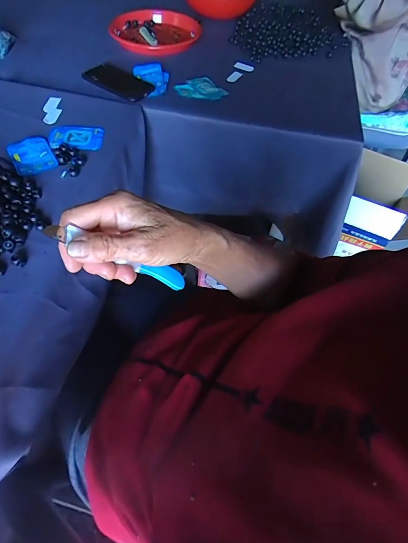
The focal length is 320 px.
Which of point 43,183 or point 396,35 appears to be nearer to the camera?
point 43,183

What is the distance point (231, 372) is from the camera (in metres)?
0.272

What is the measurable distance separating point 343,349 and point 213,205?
26.91 inches

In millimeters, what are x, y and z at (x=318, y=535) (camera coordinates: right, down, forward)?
(54, 124, 156)

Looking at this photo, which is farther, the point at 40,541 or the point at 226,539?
the point at 40,541

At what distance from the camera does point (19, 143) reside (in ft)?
1.841

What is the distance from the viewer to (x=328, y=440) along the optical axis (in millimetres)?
183

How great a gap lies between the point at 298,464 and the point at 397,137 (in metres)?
1.148

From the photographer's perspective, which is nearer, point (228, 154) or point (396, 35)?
point (228, 154)

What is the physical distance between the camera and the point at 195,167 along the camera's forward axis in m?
0.768

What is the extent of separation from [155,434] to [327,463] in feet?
0.534

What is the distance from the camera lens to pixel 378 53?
34.19 inches

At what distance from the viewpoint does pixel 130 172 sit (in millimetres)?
653

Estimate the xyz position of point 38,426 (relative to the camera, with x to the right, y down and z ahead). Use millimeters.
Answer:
(-224, 209, 448)

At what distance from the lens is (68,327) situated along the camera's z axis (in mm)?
496

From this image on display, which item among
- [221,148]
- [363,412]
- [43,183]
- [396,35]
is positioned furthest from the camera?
[396,35]

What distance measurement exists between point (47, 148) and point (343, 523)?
63.2 cm

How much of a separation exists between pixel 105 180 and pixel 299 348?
49.2cm

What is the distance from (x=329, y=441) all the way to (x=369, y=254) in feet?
0.663

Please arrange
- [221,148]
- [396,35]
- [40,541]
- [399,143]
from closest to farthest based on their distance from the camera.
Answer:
[40,541] → [221,148] → [396,35] → [399,143]

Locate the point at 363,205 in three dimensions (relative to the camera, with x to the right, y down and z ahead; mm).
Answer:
(544, -227, 1074)

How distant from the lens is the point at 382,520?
140 mm

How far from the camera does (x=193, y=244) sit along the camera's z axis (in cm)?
26.8
